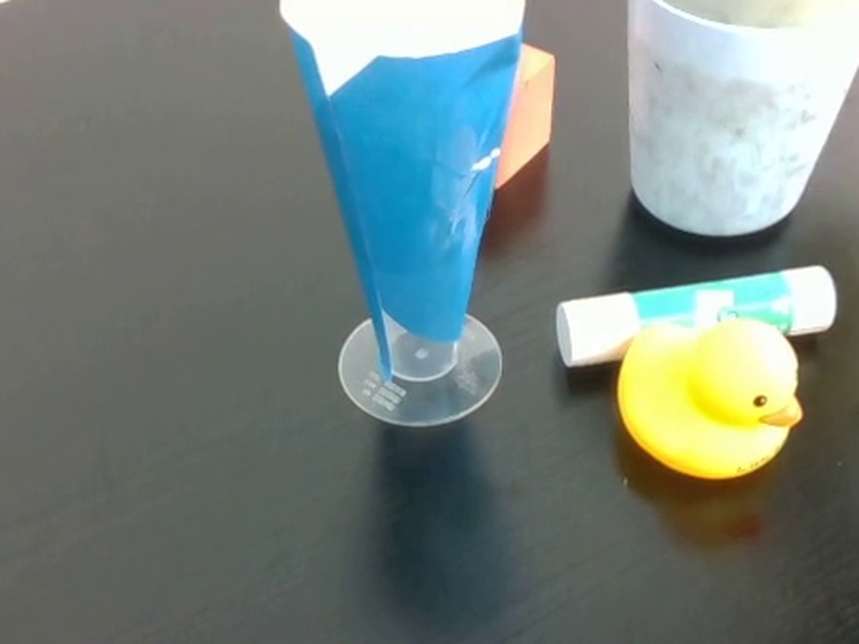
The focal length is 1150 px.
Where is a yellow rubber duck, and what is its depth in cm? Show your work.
Position in the image: (709, 407)
Edges: (618, 405), (793, 395)
Size in the image = sqrt((793 - 618)^2 + (405 - 395)^2) = 175 px
True size ≈ 5.0 cm
Distance = focal length * true size / size in the image = 1150 * 5.0 / 175 = 32.9 cm
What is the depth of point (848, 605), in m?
0.311
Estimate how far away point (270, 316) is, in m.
0.396
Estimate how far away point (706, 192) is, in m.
0.391
